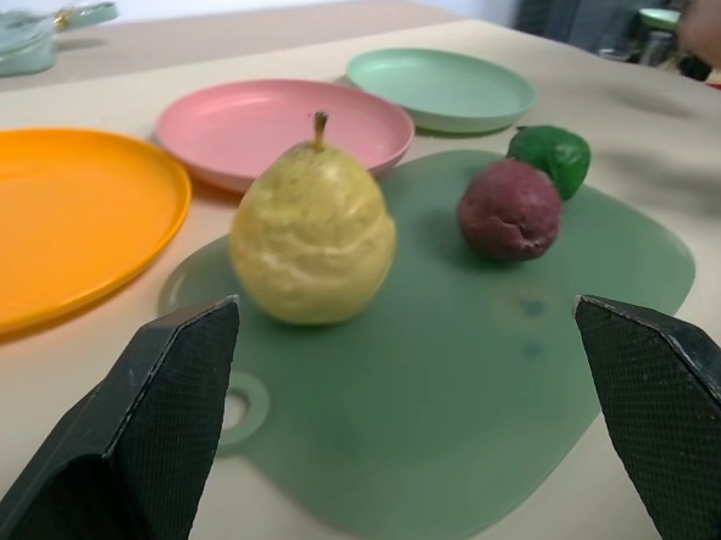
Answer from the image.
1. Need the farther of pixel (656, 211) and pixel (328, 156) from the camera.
pixel (656, 211)
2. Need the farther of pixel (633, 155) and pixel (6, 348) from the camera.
pixel (633, 155)
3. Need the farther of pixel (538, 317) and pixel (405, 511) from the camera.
pixel (538, 317)
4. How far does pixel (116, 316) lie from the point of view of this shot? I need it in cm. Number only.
22.5
